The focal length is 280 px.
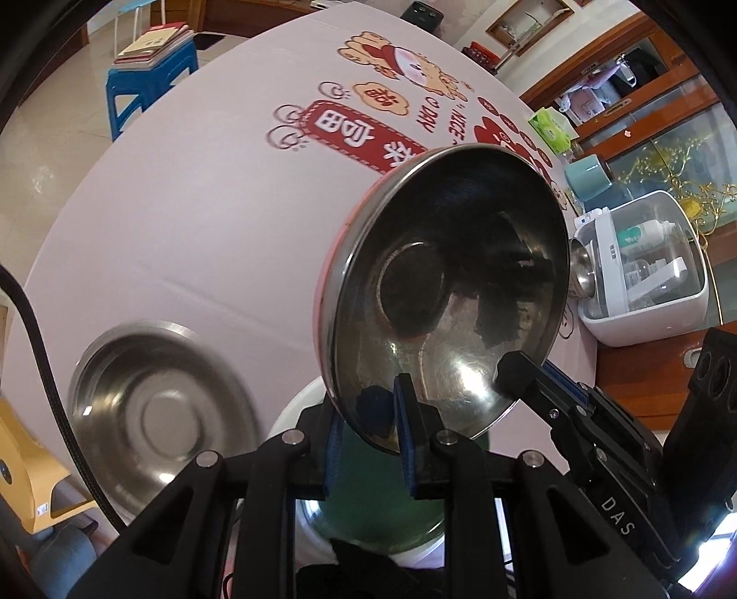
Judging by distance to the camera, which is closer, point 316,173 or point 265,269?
point 265,269

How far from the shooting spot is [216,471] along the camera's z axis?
60 millimetres

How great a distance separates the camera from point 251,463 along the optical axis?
70mm

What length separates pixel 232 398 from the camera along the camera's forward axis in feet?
0.530

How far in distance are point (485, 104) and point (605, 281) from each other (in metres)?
0.472

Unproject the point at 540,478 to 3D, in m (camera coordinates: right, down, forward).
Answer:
(0.045, 0.043, 0.054)

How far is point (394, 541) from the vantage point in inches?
7.77

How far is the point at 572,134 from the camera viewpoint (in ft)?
1.774

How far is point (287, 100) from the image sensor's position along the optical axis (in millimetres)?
278

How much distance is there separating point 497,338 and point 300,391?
0.160 metres

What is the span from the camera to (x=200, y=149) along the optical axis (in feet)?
0.739

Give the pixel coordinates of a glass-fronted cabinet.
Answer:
[645,92]

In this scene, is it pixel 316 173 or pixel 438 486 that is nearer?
pixel 438 486

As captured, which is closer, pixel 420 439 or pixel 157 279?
pixel 420 439

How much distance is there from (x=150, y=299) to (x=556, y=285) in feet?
0.963

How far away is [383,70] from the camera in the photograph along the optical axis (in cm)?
36.9

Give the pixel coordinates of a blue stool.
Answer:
[147, 78]

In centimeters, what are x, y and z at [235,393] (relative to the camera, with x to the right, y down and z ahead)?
(-8.3, 5.1, 16.0)

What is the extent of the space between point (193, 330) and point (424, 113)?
0.450 metres
